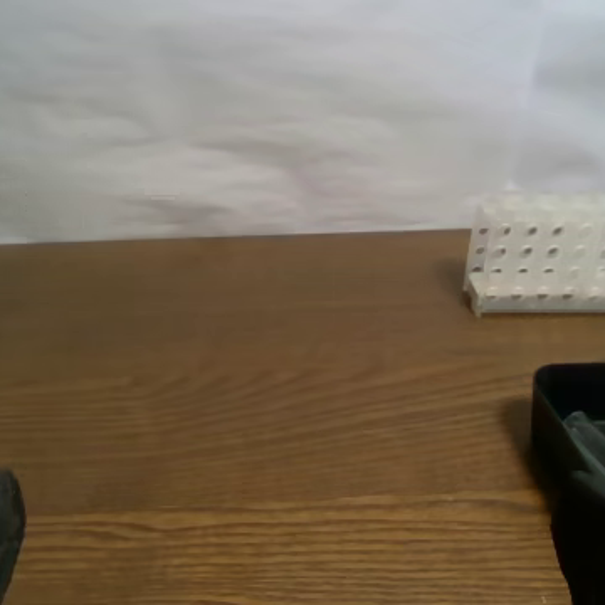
Q: Is the white perforated plastic rack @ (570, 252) at a distance of less than 80 centimeters from the tips of the gripper fingers?
A) Yes
B) No
A: A) Yes
